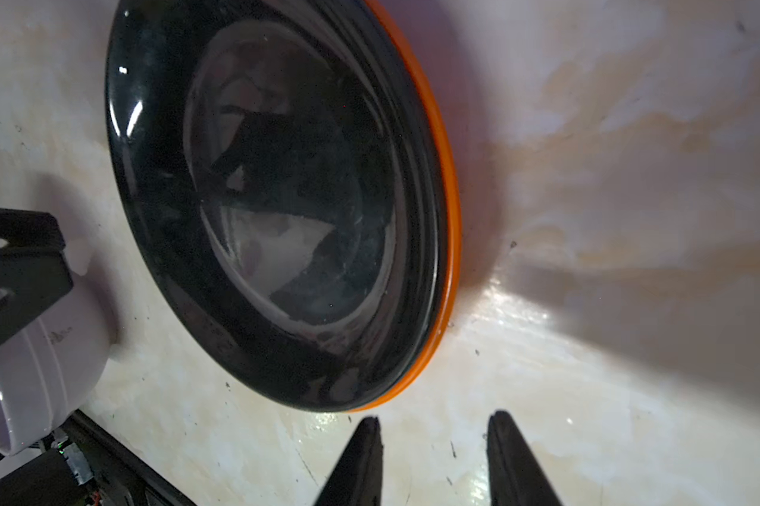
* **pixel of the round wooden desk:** no round wooden desk in view
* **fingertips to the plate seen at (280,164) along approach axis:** 6.3 cm
